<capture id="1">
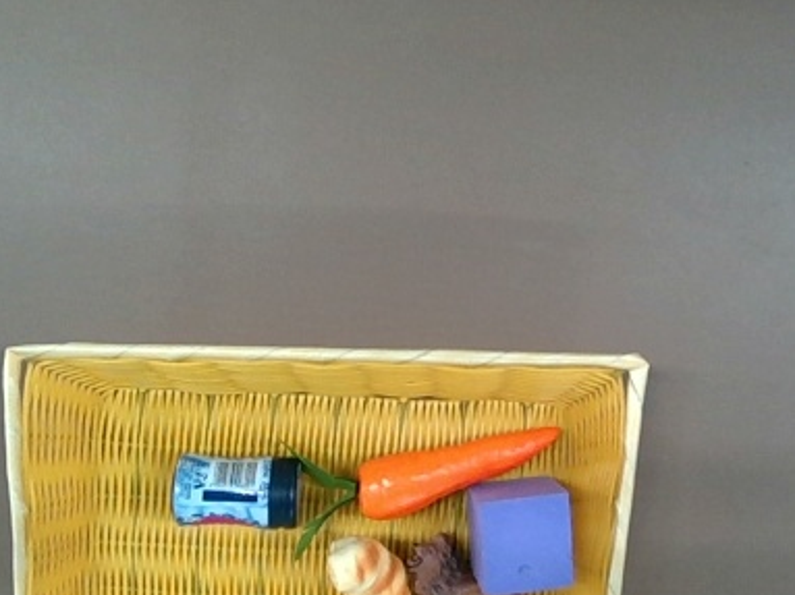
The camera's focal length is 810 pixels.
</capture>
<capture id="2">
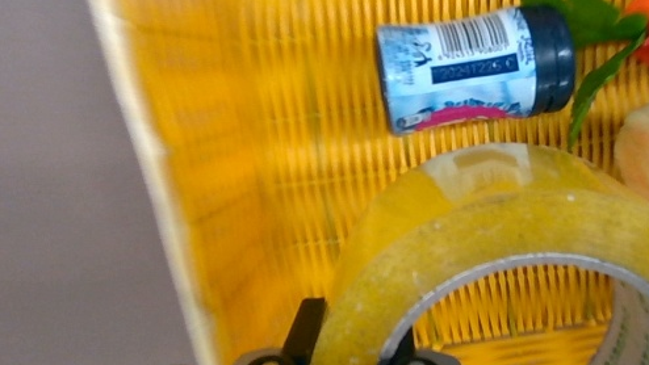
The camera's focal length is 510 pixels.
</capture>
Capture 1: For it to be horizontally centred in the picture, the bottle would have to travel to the right.
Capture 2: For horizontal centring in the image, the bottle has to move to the left.
